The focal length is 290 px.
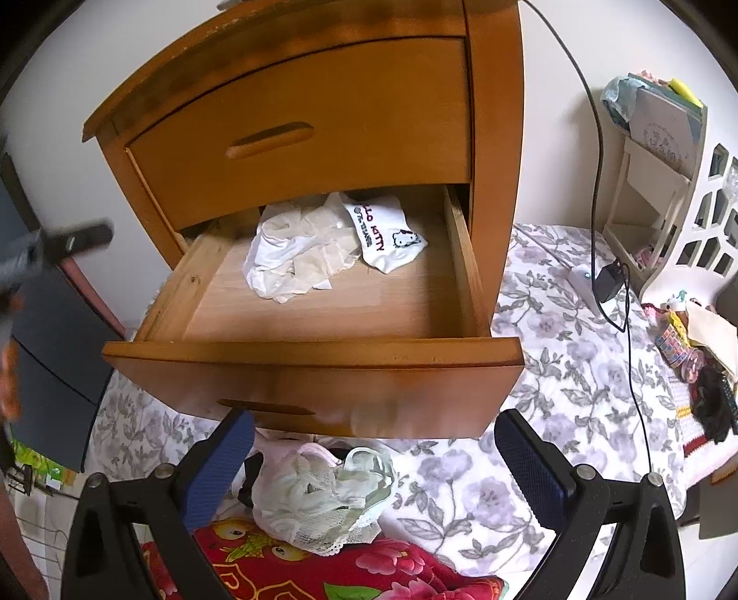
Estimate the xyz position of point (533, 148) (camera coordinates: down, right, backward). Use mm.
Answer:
(-345, 362, -503)

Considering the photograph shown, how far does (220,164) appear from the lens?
0.260m

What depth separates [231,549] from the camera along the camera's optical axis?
165 millimetres

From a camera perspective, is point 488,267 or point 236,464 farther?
point 488,267

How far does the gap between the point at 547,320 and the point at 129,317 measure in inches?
75.63

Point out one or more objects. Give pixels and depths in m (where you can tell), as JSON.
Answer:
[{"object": "white shelf", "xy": [672, 180]}, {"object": "red floral blanket", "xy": [344, 567], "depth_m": 0.167}]

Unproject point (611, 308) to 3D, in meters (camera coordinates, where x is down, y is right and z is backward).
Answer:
(0.004, 0.475, -0.418)

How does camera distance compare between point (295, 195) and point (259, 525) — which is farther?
point (295, 195)

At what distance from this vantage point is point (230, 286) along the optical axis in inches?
14.82

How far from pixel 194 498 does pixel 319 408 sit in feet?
0.497

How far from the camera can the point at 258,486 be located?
0.708 ft

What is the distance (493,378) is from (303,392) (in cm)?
12.2

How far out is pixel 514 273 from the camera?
52.5cm

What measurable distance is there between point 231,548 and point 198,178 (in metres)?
0.389

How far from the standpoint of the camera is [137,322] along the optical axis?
1.298 metres

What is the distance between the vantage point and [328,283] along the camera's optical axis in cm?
34.2

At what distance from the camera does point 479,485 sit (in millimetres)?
298

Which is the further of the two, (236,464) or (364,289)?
(364,289)
